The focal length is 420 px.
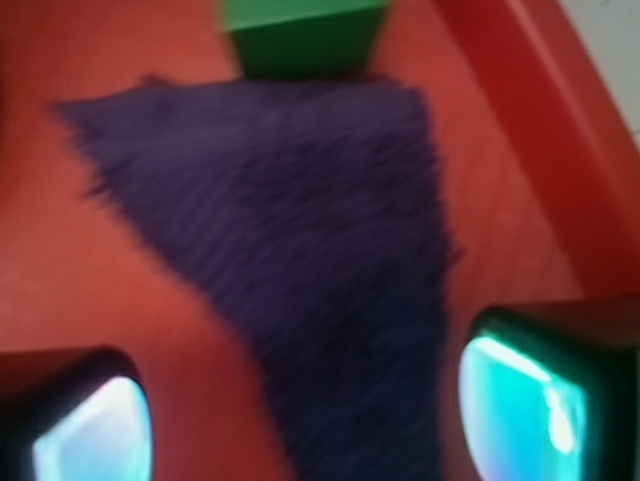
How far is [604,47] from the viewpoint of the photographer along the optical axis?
0.106m

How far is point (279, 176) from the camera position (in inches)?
3.44

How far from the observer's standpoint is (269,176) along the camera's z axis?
8.7cm

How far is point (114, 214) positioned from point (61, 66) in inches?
1.62

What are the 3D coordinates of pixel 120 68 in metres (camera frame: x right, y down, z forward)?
(-0.051, -0.043, 0.102)

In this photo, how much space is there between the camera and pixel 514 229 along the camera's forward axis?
10.4cm

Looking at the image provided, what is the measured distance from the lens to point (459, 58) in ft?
0.338

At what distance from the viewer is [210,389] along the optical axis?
101mm

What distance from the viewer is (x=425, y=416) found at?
90mm

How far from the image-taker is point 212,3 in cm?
10.2

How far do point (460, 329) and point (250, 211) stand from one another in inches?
2.26

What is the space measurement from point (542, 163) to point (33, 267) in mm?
128

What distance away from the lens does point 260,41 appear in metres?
0.076

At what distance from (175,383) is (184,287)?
23 mm

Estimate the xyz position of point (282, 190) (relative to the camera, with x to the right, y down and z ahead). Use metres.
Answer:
(-0.008, -0.010, 0.088)

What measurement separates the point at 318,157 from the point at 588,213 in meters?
0.064

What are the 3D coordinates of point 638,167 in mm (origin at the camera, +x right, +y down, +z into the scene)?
(70, -16, 89)

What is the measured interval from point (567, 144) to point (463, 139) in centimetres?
2.3
